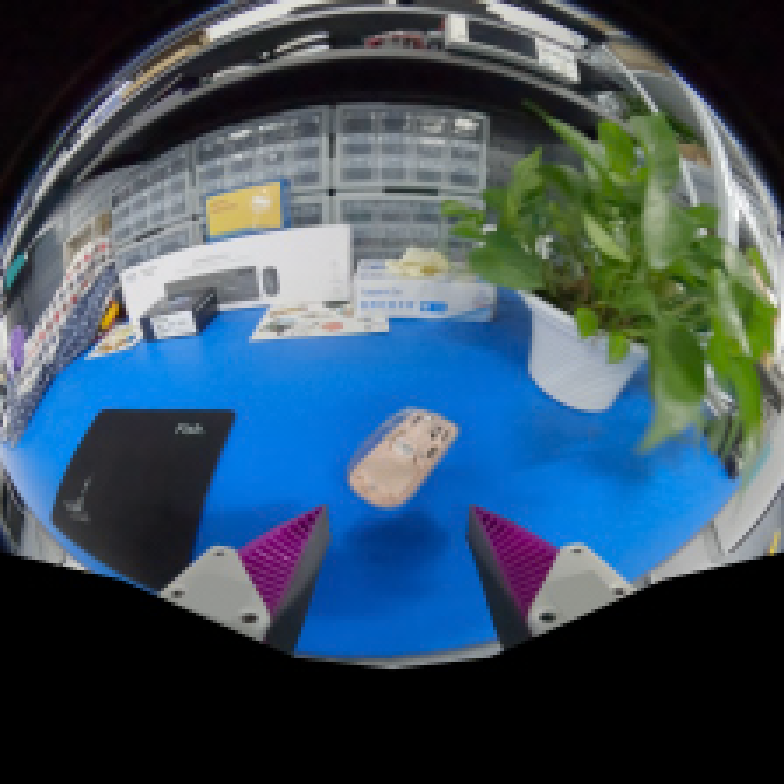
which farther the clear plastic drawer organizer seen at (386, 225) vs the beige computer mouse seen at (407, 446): clear plastic drawer organizer
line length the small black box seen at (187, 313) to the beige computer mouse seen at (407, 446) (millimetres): 435
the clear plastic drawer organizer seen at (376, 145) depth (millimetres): 410
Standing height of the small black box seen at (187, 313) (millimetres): 53
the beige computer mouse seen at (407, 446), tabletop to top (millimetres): 18
